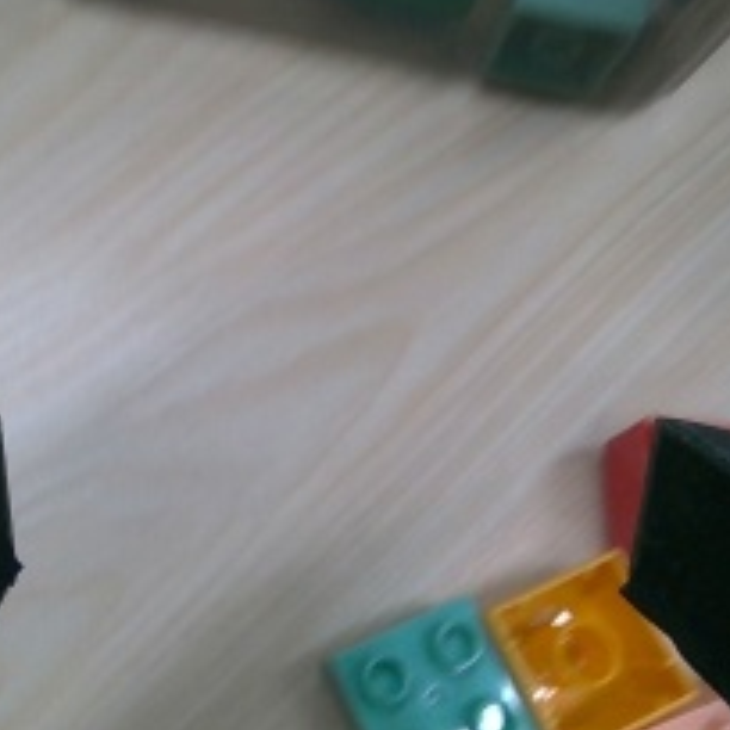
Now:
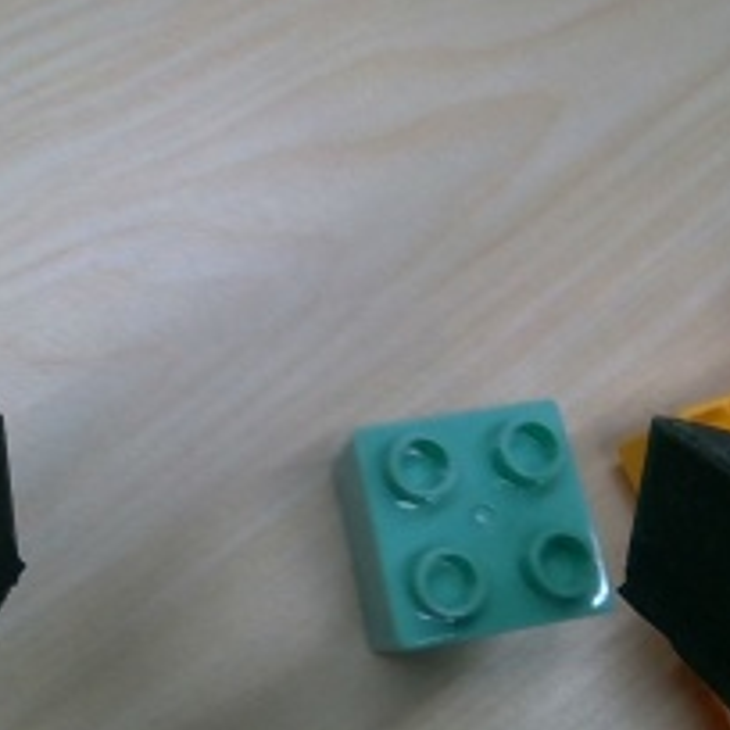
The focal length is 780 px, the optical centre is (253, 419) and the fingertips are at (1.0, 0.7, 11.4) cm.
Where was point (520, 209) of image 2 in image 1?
[385, 425]
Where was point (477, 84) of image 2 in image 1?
[344, 320]
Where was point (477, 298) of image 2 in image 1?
[362, 505]
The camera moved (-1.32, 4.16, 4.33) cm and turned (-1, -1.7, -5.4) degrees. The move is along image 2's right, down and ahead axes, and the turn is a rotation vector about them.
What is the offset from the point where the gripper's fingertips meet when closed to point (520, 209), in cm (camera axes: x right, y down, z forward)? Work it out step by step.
Same point in image 1: (385, 425)
Lens distortion: small
Corrected for the turn = (385, 425) rotated by (1, 1.7, 5.4) degrees = (408, 425)
Parallax in y = 425 - 209 = 216 px
Pixels from centre = 425 - 419 = 6 px
Depth = (focal length * move down - pixels from centre * move ahead) / parallax = (780 * 4.16 - 6 * 4.33) / 216 = (3244.8 - 25.98) / 216 = 3218.82 / 216 = 14.9 cm
Right of the camera = (x - centre x) * depth / focal length = (520 - 253) * 14.9 / 780 = 5.1 cm
Down from the camera = (y - centre y) * depth / focal length = (209 - 419) * 14.9 / 780 = -4.0 cm
From the fingertips = (right, down, depth) - fingertips = (5.1, -4.0, 14.9) - (1.0, 0.7, 11.4) = (4.1, -4.7, 3.5) cm
Between the fingers? no
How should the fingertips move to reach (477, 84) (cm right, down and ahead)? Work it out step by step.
Same point in image 1: (344, 320)
Lens distortion: small
Corrected for the turn = (344, 320) rotated by (1, 1.7, 5.4) degrees = (377, 316)
Parallax in y = 316 - 84 = 232 px
Pixels from centre = 316 - 419 = -103 px
Depth = (focal length * move down - pixels from centre * move ahead) / parallax = (780 * 4.16 - (-103) * 4.33) / 232 = (3244.8 - (-445.99)) / 232 = 3690.79 / 232 = 15.9 cm
Right of the camera = (x - centre x) * depth / focal length = (477 - 253) * 15.9 / 780 = 4.6 cm
Down from the camera = (y - centre y) * depth / focal length = (84 - 419) * 15.9 / 780 = -6.8 cm
From the fingertips = (right, down, depth) - fingertips = (4.6, -6.8, 15.9) - (1.0, 0.7, 11.4) = (3.6, -7.5, 4.5) cm
Between the fingers? no
